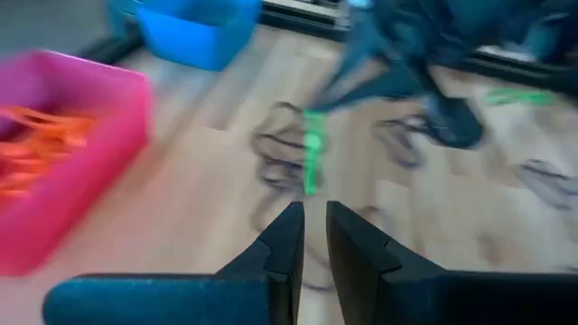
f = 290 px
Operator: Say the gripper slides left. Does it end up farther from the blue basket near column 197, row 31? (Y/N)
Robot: N.
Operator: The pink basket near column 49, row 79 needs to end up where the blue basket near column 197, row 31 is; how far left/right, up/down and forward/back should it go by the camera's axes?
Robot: Right 123 millimeters, up 87 millimeters, forward 84 millimeters.
